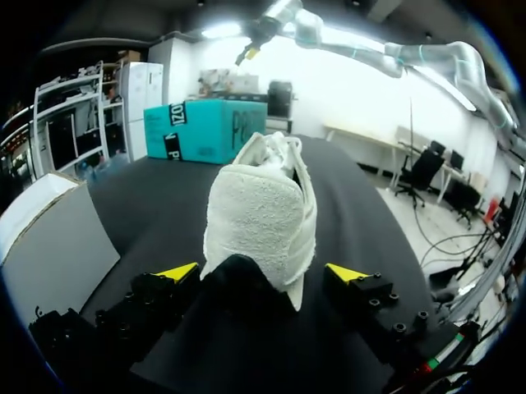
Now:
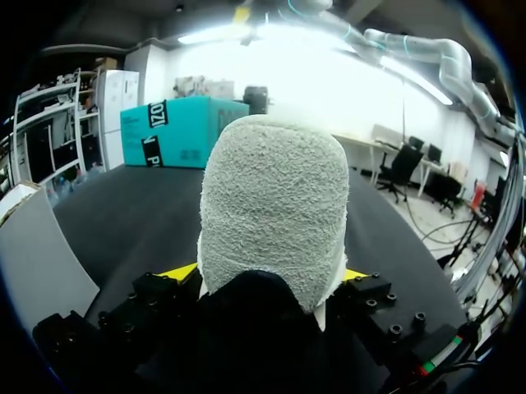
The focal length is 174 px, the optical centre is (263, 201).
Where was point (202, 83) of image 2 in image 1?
[227, 76]
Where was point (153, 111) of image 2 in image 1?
[173, 111]
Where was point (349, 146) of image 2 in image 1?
[373, 146]
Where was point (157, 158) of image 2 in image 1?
[177, 153]
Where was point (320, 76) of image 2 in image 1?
[345, 74]
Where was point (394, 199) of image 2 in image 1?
[412, 203]
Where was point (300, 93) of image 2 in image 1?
[324, 89]
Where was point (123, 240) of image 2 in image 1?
[143, 223]
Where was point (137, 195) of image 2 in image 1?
[158, 186]
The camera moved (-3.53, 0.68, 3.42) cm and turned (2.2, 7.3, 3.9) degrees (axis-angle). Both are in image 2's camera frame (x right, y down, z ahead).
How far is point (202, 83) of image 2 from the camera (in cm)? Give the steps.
Same point in image 1: (227, 76)
Lens distortion: too large to triangulate
Depth ≈ 260.4 cm
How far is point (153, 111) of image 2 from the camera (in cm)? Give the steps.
Same point in image 1: (173, 111)
Lens distortion: too large to triangulate
Depth ≈ 29.5 cm
